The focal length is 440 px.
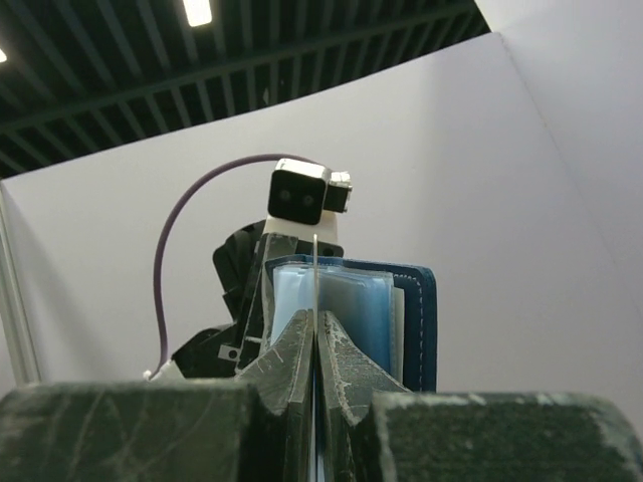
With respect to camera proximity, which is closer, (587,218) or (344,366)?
(344,366)

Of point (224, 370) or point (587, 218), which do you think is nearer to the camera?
point (224, 370)

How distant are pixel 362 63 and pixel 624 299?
2929 mm

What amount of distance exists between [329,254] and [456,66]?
2.497 feet

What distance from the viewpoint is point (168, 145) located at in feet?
2.743

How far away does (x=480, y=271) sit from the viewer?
80.9cm

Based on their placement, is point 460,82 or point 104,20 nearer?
point 460,82

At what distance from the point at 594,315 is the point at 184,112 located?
2.753 m

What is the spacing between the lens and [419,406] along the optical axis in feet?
0.107

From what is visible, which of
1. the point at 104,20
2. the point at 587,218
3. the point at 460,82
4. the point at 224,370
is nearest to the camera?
the point at 224,370

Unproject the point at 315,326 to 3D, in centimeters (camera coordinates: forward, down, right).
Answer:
(12.4, 2.4, -0.2)

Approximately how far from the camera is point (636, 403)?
0.763m

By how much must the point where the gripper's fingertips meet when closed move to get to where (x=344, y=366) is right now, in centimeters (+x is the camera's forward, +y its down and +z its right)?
(-5.6, -0.2, 0.6)

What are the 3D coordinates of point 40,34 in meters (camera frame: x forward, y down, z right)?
(1.989, -0.944, -1.285)

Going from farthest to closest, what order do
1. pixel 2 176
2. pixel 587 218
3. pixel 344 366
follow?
pixel 2 176 > pixel 587 218 > pixel 344 366

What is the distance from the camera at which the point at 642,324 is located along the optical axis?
0.794 m

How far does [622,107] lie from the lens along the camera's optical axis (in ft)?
2.313

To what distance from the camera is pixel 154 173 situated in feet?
2.694

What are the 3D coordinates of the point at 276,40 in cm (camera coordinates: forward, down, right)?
(273.8, -125.4, -28.0)

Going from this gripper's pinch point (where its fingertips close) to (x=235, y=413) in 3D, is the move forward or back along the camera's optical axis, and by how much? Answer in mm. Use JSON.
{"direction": "back", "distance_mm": 115}

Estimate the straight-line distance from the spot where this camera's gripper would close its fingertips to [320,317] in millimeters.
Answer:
16

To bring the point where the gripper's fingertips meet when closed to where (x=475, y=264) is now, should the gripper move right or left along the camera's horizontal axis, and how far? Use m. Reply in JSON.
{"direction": "right", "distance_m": 0.289}

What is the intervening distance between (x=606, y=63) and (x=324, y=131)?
49.3 centimetres

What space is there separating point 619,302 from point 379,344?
0.865m

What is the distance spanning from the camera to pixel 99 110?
2.552 m

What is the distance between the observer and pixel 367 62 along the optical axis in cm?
334.3

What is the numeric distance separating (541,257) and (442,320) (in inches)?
9.02
